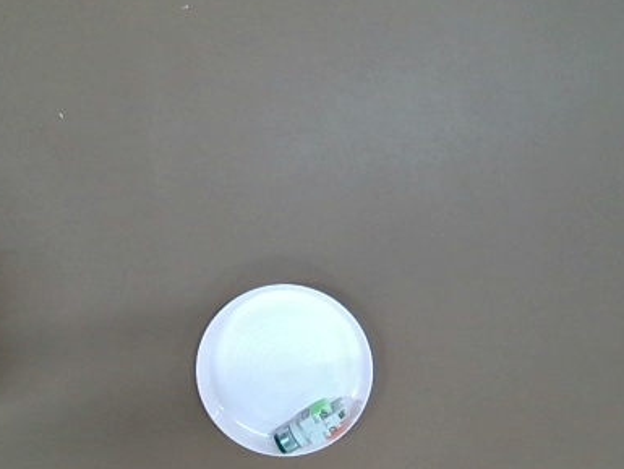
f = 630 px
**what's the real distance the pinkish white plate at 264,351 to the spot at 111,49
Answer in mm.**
around 347mm

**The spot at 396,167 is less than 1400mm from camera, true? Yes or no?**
yes

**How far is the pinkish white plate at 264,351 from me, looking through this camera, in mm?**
around 656mm

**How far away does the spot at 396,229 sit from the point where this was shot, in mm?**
around 660mm

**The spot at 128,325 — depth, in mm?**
around 658mm

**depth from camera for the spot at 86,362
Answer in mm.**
around 658mm

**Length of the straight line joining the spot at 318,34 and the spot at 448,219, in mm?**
around 230mm

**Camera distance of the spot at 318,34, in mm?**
around 650mm

